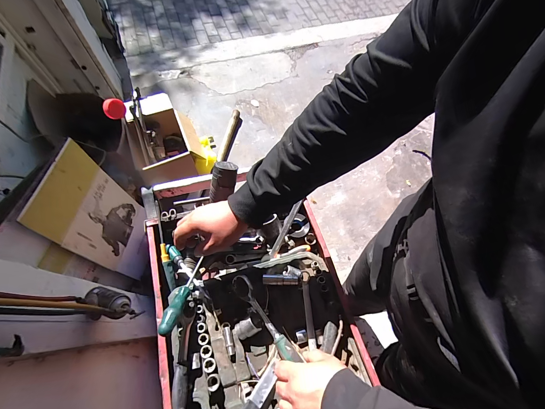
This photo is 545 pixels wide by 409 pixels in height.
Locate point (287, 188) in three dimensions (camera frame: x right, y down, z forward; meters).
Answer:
(0.024, -0.026, 0.417)

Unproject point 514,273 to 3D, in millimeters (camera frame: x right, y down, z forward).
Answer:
(194, 55, 204)

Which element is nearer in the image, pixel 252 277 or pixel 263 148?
pixel 252 277

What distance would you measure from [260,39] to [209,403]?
2566 millimetres

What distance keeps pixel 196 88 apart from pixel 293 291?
172.8cm

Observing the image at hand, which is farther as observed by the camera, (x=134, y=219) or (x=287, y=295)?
(x=134, y=219)

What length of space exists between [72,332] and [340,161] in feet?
2.29

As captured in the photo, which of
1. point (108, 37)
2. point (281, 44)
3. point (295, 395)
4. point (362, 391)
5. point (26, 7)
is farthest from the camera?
point (281, 44)

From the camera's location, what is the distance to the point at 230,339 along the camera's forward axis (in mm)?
508

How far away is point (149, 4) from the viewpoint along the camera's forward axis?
220.2cm

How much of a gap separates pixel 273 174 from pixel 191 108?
61.05 inches

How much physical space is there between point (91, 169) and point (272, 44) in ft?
6.11

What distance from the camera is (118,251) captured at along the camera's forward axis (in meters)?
1.12

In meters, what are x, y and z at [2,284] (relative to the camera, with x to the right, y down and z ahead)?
(-0.548, 0.162, 0.517)

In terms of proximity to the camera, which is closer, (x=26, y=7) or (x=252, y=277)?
(x=252, y=277)

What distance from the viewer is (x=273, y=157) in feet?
1.39

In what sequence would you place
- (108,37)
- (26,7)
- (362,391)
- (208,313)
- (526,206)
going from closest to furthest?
(526,206) → (362,391) → (208,313) → (26,7) → (108,37)

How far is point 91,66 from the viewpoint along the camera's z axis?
1.40 meters

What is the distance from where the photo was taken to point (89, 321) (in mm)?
649

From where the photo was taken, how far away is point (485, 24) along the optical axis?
18.1cm

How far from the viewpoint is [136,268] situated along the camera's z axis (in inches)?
47.06

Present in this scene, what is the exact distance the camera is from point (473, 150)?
0.20 metres

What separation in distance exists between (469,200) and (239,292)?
0.45 meters
